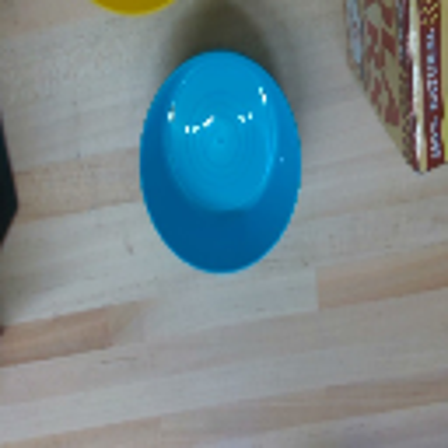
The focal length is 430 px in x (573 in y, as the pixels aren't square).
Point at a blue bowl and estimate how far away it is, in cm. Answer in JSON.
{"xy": [222, 169], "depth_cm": 40.1}
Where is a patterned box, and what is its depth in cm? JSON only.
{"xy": [397, 50], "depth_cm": 26.8}
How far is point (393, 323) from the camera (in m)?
0.433
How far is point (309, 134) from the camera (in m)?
0.391
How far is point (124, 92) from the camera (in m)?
0.386
